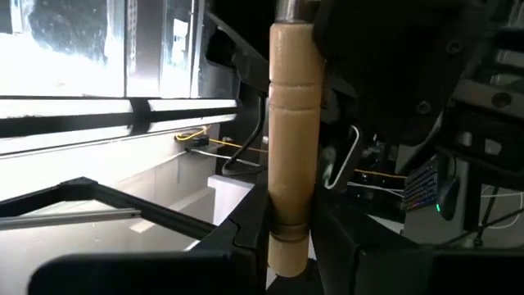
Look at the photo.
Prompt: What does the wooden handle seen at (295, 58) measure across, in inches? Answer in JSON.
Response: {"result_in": 0.7}

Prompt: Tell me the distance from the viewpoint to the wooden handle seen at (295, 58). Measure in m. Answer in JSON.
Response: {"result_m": 0.078}

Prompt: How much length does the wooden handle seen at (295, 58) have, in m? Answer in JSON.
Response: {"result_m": 0.087}

